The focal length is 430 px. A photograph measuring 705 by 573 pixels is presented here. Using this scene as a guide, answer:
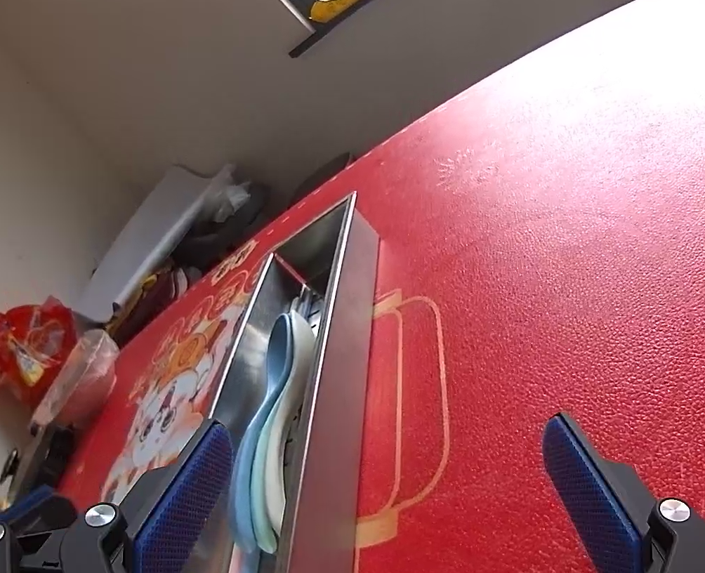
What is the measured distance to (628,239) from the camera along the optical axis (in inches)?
6.60

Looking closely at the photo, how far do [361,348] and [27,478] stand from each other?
0.716 meters

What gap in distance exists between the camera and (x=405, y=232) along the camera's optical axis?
1.039ft

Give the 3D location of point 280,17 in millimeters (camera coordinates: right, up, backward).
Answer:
(-212, 753, -1039)

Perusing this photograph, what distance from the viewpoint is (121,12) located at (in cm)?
102.6

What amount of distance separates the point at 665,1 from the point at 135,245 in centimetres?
129.2

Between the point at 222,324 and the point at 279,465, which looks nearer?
the point at 279,465

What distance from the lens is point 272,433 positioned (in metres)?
0.211

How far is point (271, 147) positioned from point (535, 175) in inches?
45.22

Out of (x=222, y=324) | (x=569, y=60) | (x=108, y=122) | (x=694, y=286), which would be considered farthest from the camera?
(x=108, y=122)

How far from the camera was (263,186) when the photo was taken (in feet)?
4.067

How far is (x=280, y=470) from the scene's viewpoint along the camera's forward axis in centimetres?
19.7

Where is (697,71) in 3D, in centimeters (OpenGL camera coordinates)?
(23.6, 15.7, -20.3)

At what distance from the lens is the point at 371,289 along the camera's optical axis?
0.279m

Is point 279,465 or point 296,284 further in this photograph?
point 296,284

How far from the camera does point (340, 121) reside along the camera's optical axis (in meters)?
1.209

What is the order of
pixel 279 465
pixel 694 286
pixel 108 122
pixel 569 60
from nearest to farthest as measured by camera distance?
pixel 694 286 → pixel 279 465 → pixel 569 60 → pixel 108 122

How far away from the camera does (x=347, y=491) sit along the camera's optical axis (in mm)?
168

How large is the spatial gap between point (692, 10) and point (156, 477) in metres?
0.517

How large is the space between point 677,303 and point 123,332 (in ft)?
3.468

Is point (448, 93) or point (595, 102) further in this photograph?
point (448, 93)

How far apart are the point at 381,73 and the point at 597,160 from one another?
1.030 meters

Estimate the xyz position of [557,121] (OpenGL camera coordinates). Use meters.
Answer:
(0.150, 0.126, -0.282)
